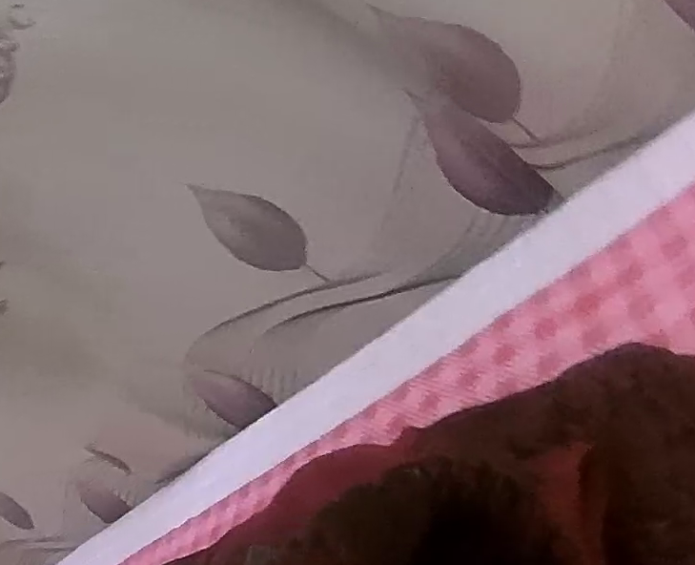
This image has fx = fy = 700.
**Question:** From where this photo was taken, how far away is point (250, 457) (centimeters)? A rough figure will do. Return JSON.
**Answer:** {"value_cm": 51}

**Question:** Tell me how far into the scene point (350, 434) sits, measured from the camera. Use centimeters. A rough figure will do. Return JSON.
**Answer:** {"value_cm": 42}

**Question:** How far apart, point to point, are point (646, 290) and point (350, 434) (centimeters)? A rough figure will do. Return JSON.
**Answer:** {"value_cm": 20}

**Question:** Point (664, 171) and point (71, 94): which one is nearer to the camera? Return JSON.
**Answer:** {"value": "point (664, 171)"}

